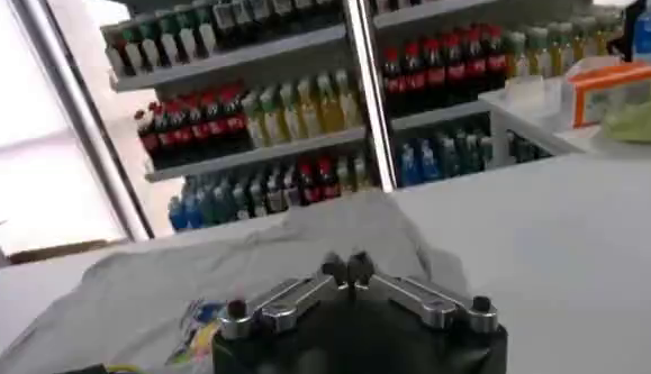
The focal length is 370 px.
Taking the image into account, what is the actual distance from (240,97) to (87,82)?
115.5 centimetres

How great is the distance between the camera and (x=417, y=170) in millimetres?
1409

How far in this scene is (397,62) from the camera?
1309 millimetres

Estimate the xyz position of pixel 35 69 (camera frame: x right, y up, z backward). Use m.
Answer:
(-1.561, 0.634, -2.044)

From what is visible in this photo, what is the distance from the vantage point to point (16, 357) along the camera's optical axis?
0.48 metres

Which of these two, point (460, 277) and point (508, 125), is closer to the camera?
point (460, 277)

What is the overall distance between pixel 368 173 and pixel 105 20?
158.5cm

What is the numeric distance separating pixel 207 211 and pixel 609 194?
53.27 inches

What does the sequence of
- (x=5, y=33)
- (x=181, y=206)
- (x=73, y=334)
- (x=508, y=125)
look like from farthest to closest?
(x=5, y=33) > (x=181, y=206) > (x=508, y=125) > (x=73, y=334)

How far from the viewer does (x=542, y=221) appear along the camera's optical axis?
47.3cm

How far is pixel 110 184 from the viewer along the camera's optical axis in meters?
2.23

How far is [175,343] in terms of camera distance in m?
0.43

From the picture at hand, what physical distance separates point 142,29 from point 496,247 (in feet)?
4.62

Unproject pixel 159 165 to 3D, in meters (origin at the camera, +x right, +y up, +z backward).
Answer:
(-0.663, 0.085, -1.505)

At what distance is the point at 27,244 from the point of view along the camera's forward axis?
2.48 m

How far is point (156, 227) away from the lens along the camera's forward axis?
2.36 m

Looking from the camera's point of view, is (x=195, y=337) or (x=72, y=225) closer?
(x=195, y=337)

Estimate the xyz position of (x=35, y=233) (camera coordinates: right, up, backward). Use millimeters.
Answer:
(-1870, -298, -2439)

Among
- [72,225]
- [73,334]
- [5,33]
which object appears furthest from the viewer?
[72,225]

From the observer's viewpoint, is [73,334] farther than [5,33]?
No

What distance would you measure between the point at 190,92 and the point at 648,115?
62.00 inches

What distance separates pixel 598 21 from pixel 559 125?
2.444 feet

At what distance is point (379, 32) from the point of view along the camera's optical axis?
1477 mm
